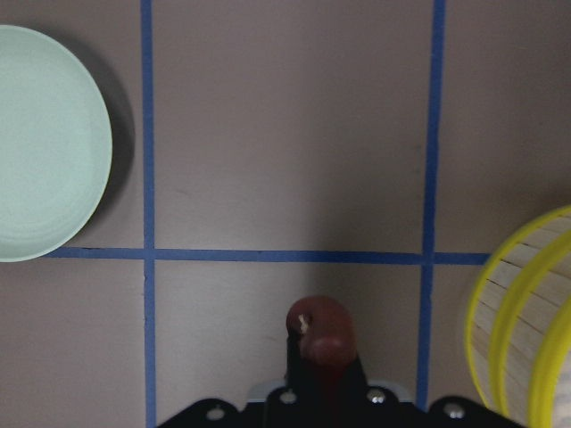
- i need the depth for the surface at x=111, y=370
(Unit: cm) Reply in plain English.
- It's about 38.0 centimeters away.
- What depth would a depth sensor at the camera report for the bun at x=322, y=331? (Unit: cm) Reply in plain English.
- Roughly 12.7 centimeters from the viewpoint.
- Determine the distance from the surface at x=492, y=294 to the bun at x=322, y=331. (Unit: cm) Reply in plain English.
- Just about 23.0 centimeters.
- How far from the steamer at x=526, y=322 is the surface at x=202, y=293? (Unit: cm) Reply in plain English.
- Somewhere around 25.1 centimeters.
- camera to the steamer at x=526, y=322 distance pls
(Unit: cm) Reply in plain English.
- 25.4 centimeters or so.
